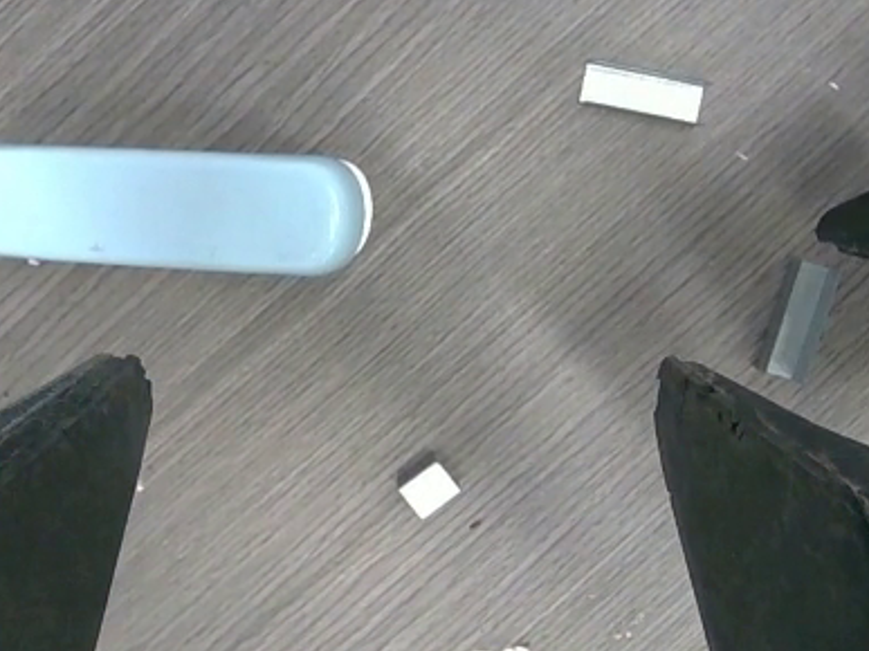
Input: What about the pale blue stapler, within 0.14 metres of the jaw tips?
Output: yes
